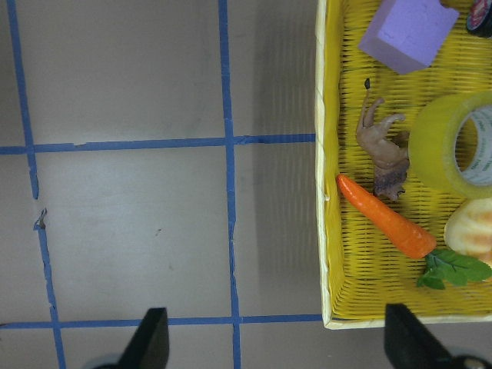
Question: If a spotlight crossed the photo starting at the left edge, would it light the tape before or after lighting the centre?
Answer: After.

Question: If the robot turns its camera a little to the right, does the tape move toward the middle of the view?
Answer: Yes.

